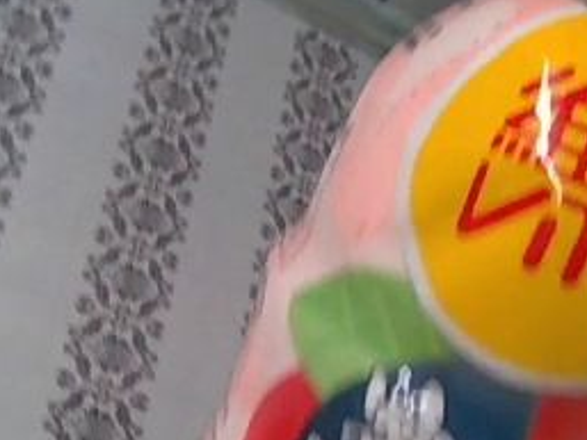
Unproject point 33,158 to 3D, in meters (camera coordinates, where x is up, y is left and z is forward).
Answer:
(0.045, 0.195, 0.687)

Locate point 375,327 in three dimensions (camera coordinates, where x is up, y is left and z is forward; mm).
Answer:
(-14, -10, 113)

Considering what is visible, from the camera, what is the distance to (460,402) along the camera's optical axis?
0.357 ft

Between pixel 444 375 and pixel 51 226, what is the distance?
59.6 cm

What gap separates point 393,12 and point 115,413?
0.486 meters

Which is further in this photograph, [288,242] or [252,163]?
[252,163]

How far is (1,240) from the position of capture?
648mm

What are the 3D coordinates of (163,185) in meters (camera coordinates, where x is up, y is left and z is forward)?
(0.026, 0.104, 0.734)

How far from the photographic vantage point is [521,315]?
10.6cm

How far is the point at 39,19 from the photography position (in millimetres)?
740

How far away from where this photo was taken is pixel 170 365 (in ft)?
2.205

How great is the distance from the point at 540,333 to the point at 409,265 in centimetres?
1.8

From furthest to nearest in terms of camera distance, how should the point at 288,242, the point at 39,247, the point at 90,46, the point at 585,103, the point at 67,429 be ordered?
the point at 90,46, the point at 39,247, the point at 67,429, the point at 288,242, the point at 585,103

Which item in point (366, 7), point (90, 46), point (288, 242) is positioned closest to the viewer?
point (288, 242)

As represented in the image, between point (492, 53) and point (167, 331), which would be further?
point (167, 331)

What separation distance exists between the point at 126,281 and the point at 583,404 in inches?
23.49

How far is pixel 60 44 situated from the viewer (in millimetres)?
741

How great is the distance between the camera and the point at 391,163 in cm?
11.4

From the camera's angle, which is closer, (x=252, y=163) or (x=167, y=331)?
(x=167, y=331)

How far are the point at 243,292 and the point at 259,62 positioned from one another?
8.98 inches

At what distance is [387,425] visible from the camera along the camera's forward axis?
0.112 metres

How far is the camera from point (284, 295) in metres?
0.127

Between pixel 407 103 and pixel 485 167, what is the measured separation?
0.57 inches
